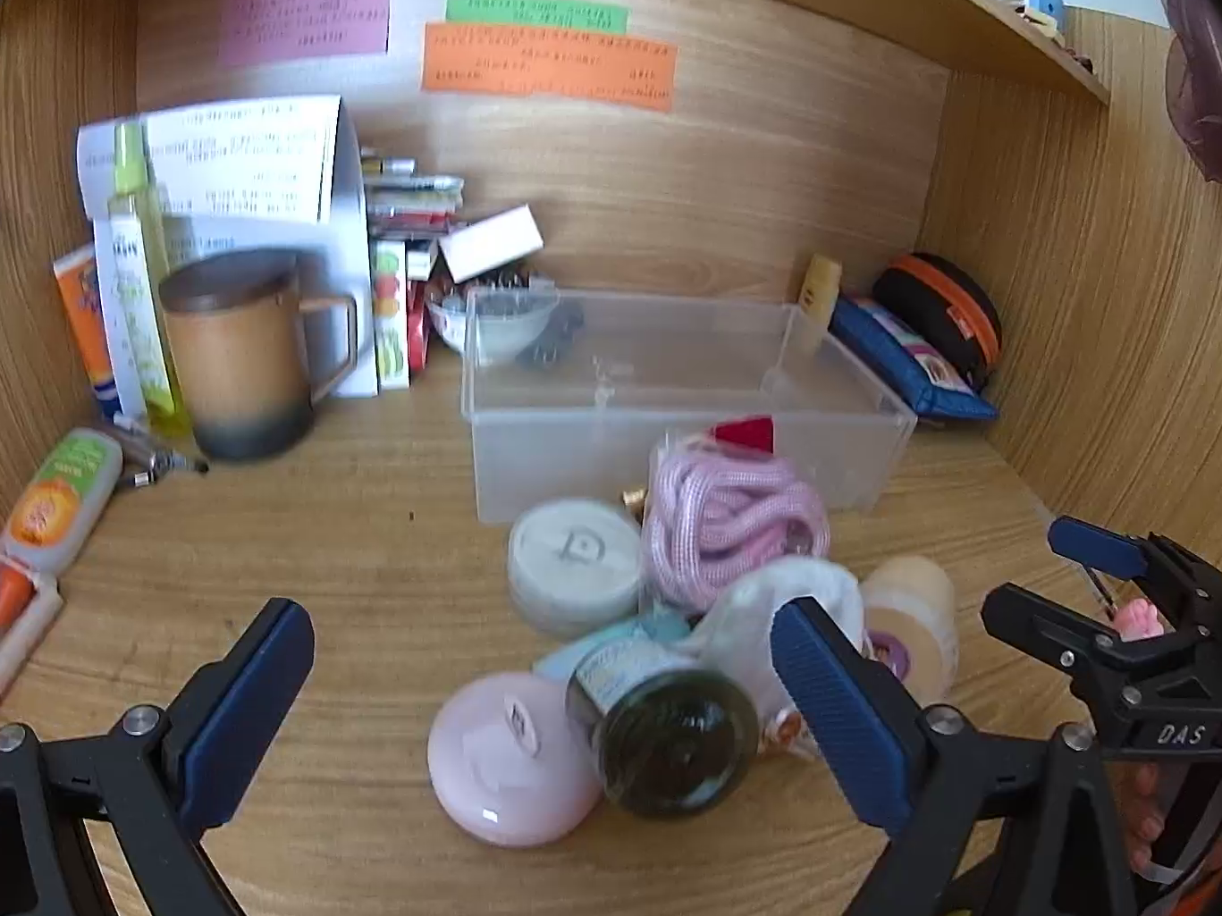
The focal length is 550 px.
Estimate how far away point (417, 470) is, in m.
0.324
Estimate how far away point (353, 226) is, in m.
0.311
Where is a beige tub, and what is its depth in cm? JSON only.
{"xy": [911, 620], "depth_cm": 17.1}
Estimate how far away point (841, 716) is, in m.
0.073
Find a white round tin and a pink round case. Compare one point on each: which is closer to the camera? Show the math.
White round tin: at (576, 567), depth ≈ 23.5 cm
Pink round case: at (513, 759), depth ≈ 15.1 cm
Comparison: 15.1 < 23.5
Closer: pink round case
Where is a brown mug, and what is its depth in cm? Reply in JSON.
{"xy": [249, 352], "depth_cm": 27.2}
